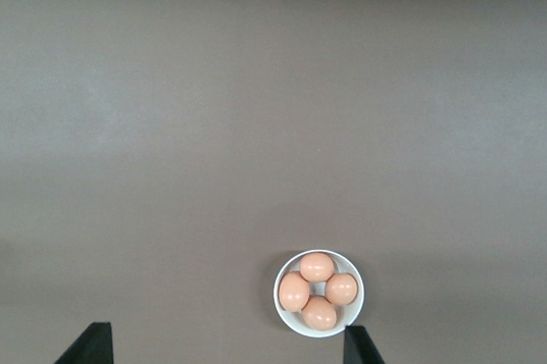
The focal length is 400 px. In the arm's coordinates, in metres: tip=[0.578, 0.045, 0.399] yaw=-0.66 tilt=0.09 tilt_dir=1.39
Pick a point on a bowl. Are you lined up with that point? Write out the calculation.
Bowl: at (279, 305)
Where the gripper would land: (259, 222)
Gap right in the picture ≈ 0.026 m
Gap up in the picture ≈ -0.107 m
Picture right, in the arm's axes = (cos(yaw), sin(yaw)) = (cos(-0.66), sin(-0.66)) = (0.790, -0.613)
Picture up, in the arm's axes = (-sin(yaw), cos(yaw)) = (0.613, 0.790)
Move = gap right * picture right + gap up * picture up = 0.026 * (0.790, -0.613) + (-0.107) * (0.613, 0.790) = (-0.045, -0.100) m
New position = tip + move = (0.578, 0.045) + (-0.045, -0.100) = (0.533, -0.055) m
Distance to move = sqrt((-0.045)^2 + (-0.100)^2) = 0.110 m
Lined up (within 0.02 m)? 0.110 >= 0.02, so no
